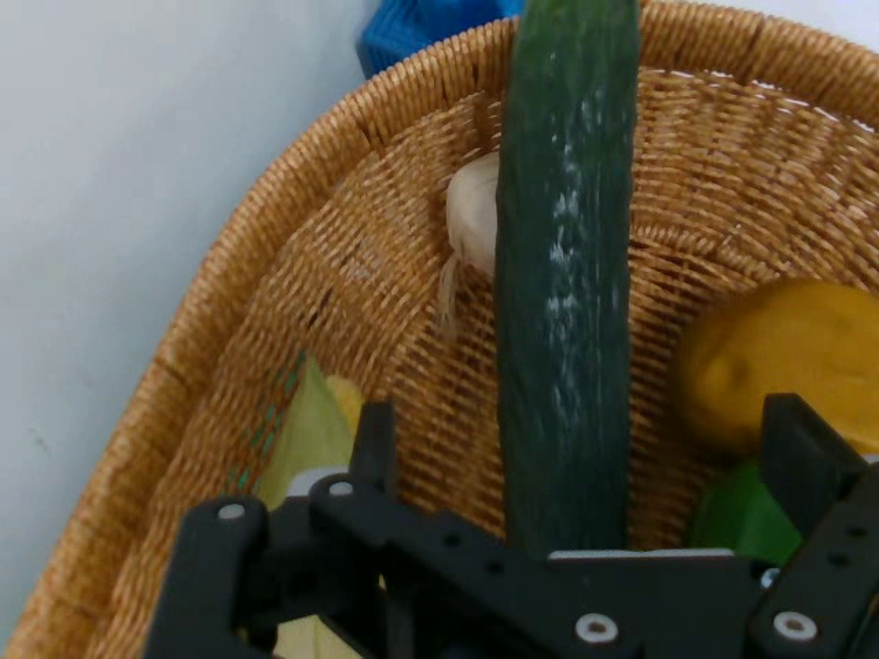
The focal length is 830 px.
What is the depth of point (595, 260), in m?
0.22
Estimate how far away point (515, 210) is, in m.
0.23
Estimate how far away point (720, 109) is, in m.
0.28
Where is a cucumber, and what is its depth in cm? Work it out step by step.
Pixel: (572, 89)
Endpoints: (496, 276), (628, 279)
Size in the image = √((628 − 496)² + (279 − 276)²) = 132 px
Actual size ≈ 3.6 cm
Distance from the camera = focal length × actual size / size in the image = 830 × 3.6 / 132 = 22.6 cm
